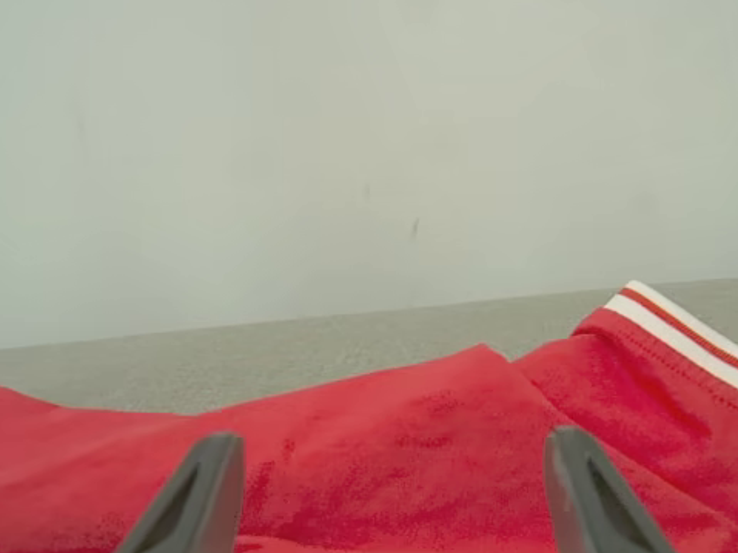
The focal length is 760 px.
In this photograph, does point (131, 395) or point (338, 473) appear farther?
point (131, 395)

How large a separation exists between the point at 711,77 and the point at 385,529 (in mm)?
466

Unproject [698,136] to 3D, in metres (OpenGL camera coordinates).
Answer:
(0.243, 0.102, -0.571)

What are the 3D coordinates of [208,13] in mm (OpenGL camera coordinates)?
(-120, 195, -633)

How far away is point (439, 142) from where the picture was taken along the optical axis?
620 millimetres

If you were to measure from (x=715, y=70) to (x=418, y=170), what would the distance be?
227 mm

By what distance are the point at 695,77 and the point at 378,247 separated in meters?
0.27

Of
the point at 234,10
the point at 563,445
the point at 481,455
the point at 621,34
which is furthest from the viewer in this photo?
the point at 234,10

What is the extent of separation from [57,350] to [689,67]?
482 millimetres

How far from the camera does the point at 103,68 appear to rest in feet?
2.19

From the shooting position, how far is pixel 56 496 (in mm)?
263

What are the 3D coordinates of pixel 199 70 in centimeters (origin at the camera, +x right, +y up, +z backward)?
(-13.2, 15.8, -64.9)

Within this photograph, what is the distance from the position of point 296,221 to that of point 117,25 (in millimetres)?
200

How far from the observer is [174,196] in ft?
2.27

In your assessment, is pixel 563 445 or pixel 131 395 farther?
pixel 131 395

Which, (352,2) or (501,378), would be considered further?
(352,2)

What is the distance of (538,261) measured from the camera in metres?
0.63

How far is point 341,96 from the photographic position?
0.63 metres

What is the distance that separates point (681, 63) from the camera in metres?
0.56

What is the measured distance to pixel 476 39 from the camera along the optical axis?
59.0cm

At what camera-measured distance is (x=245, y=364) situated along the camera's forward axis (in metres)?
0.43

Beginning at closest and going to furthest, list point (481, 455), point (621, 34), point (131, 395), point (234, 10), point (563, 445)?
point (563, 445), point (481, 455), point (131, 395), point (621, 34), point (234, 10)

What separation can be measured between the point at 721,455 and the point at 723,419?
0.01 m
